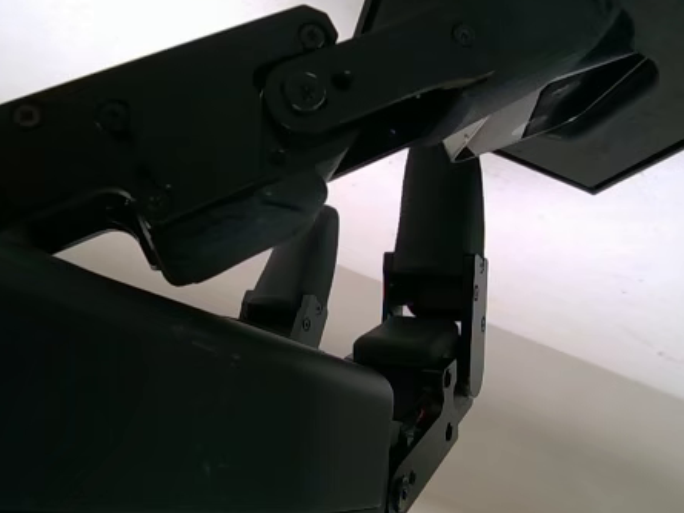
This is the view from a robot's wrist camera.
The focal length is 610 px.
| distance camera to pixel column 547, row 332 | 60.9 cm. |
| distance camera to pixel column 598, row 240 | 32.7 cm. |
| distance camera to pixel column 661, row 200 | 25.9 cm. |
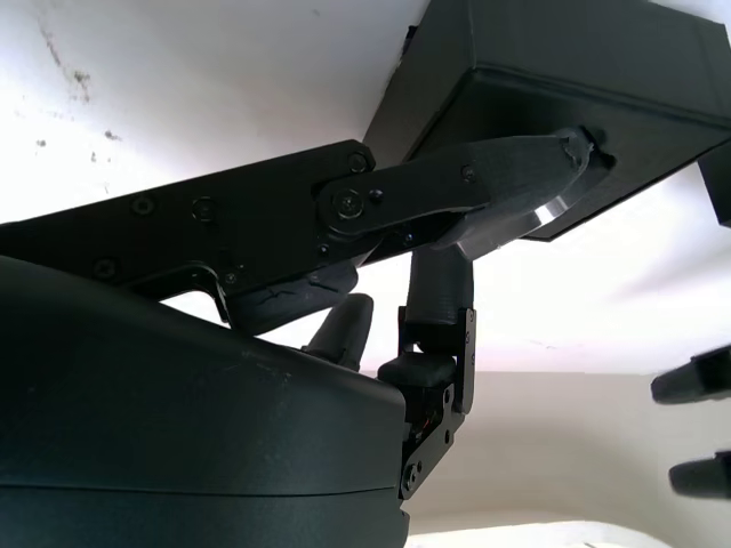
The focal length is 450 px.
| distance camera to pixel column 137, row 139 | 16.1 cm. |
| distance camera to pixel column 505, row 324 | 34.9 cm. |
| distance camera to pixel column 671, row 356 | 42.9 cm. |
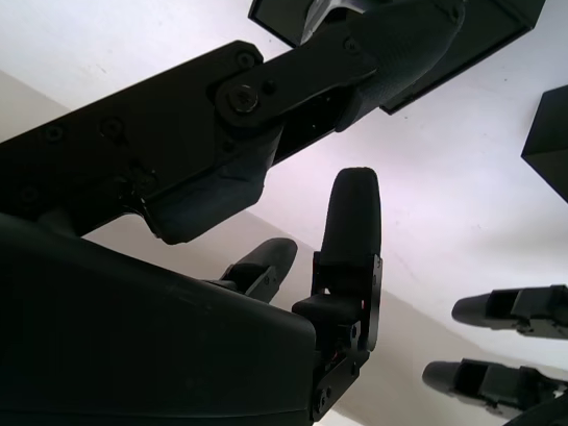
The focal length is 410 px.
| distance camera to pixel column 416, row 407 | 88.9 cm. |
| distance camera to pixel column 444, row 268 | 48.1 cm. |
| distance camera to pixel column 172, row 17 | 28.3 cm. |
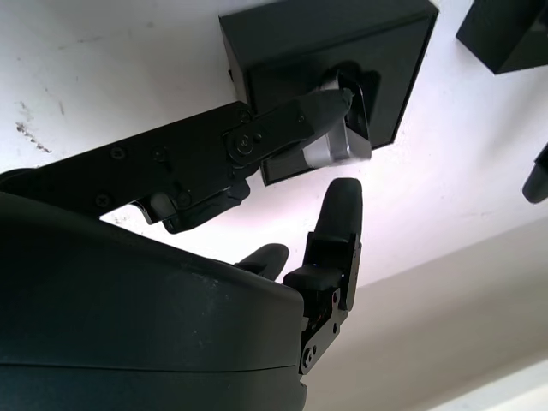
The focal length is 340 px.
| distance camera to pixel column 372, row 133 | 19.3 cm. |
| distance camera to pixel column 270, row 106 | 15.3 cm. |
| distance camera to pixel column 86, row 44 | 14.7 cm. |
